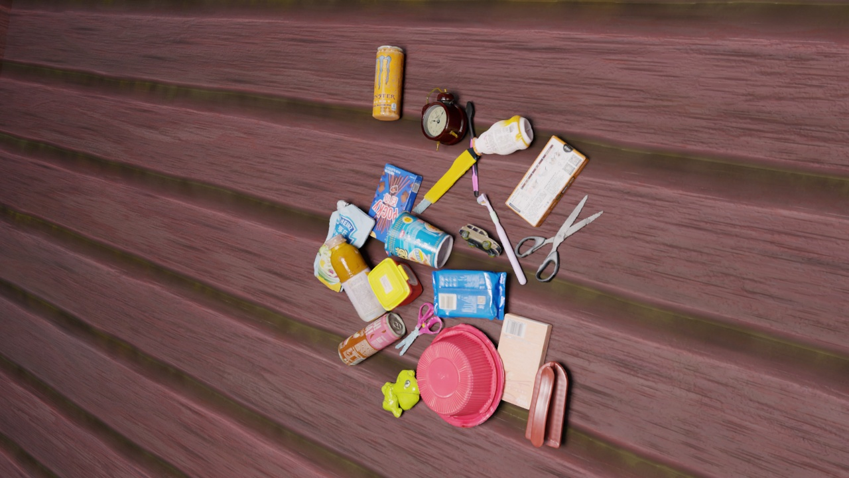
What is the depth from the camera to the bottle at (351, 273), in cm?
126.0
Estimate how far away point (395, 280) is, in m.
1.188
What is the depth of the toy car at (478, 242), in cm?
115.6
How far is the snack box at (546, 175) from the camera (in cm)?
110.4
